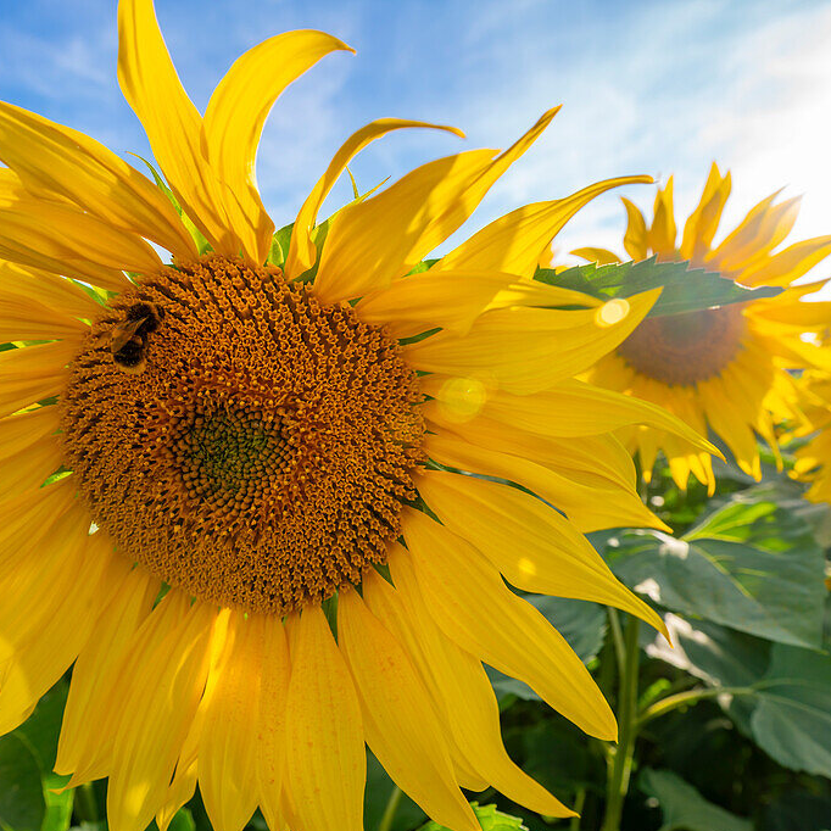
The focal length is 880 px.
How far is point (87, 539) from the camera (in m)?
0.40
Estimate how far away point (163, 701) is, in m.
0.38
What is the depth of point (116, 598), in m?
0.40
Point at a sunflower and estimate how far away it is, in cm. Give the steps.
Pixel: (719, 339)
Opposite edges: (685, 487), (730, 176)
Size in the image = √((730 − 685)² + (487 − 176)²) = 314 px
True size ≈ 20.2 cm
Depth = focal length × true size / size in the image = 880 × 20.2 / 314 = 56.6 cm
